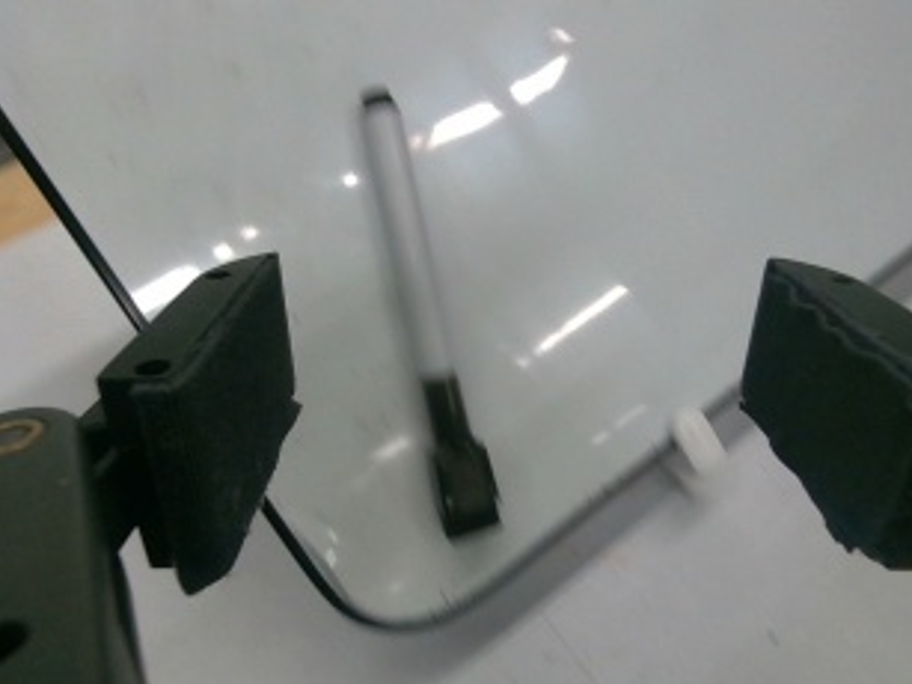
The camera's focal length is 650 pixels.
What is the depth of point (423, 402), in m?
0.179
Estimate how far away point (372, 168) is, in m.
0.174
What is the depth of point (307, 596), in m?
0.219
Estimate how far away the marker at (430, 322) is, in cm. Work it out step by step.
Real span ≈ 12.1 cm
Edges: (382, 90), (473, 530)
Span in the image = √((473 − 382)² + (530 − 90)²) = 449 px
Depth = focal length × real span / span in the image = 650 × 12.1 / 449 = 17.5 cm
